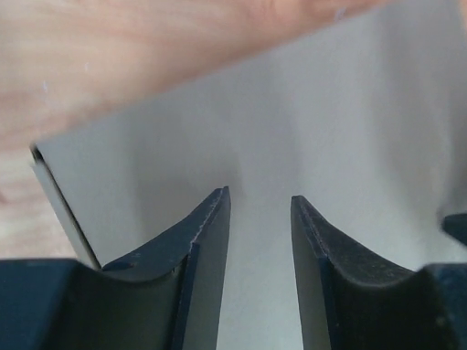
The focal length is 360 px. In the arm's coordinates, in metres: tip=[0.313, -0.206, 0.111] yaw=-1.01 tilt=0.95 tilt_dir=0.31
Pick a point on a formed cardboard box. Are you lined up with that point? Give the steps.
Formed cardboard box: at (363, 117)
Spot straight below the gripper: (239, 193)
Gap right in the picture ≈ 0.072 m
Gap up in the picture ≈ 0.042 m
Picture right, in the arm's axes = (cos(yaw), sin(yaw)) = (cos(-1.01), sin(-1.01)) = (0.532, -0.847)
Picture up, in the arm's axes = (-sin(yaw), cos(yaw)) = (0.847, 0.532)
Move = gap right × picture right + gap up × picture up = 0.072 × (0.532, -0.847) + 0.042 × (0.847, 0.532) = (0.074, -0.039) m
Target = tip + move = (0.313, -0.206) + (0.074, -0.039) = (0.387, -0.245) m
Length of the move = √(0.074² + (-0.039)²) = 0.084 m
Lined up (within 0.02 m)? 0.084 ≥ 0.02, so no
